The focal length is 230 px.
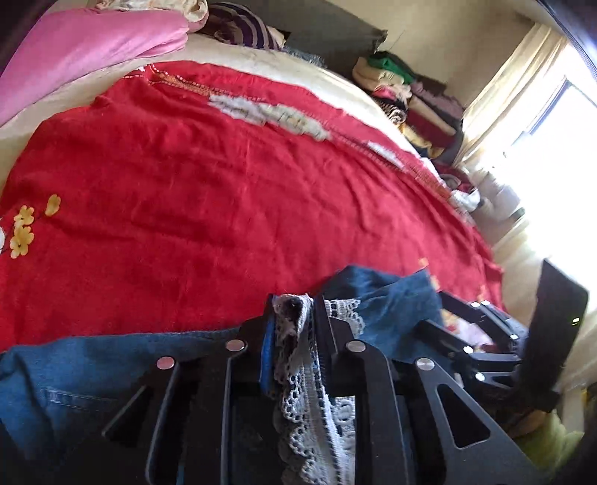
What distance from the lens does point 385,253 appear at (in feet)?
0.765

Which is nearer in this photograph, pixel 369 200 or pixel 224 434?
pixel 224 434

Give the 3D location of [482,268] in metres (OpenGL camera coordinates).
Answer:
(0.376, -0.045, -0.349)

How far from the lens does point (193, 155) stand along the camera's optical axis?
17.3 cm

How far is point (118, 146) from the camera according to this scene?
0.137 meters

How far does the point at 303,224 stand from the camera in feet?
0.643

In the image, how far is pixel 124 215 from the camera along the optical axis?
0.407ft

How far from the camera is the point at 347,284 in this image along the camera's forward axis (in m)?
0.158

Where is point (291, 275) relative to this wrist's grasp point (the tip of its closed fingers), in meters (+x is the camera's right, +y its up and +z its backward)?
(-0.003, 0.014, -0.033)

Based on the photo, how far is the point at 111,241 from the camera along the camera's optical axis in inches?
4.44

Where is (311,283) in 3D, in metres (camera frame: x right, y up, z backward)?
(0.011, -0.028, -0.168)

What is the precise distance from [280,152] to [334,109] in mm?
374

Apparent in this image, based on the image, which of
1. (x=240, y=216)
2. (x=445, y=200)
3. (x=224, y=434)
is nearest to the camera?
(x=224, y=434)

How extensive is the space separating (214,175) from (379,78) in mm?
1655

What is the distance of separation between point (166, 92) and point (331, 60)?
1787 millimetres

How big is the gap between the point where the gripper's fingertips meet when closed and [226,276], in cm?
4.7

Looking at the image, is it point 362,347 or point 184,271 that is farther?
point 184,271

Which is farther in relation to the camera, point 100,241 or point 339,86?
point 339,86

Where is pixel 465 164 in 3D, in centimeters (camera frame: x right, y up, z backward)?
(132.0, 63.7, -134.4)

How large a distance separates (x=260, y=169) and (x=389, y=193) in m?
0.220

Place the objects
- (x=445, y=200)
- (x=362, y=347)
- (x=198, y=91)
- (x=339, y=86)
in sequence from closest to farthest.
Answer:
(x=362, y=347), (x=198, y=91), (x=445, y=200), (x=339, y=86)

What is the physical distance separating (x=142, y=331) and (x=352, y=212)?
221mm

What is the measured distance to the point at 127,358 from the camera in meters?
0.074

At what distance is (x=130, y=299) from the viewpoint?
10.3 centimetres

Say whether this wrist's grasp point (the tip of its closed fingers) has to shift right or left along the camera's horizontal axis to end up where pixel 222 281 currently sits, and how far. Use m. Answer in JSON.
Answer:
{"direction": "left", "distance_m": 0.045}

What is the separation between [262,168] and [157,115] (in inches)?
5.25

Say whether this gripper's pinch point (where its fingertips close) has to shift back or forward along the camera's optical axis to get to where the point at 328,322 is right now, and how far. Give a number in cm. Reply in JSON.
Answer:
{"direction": "back", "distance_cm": 3.8}
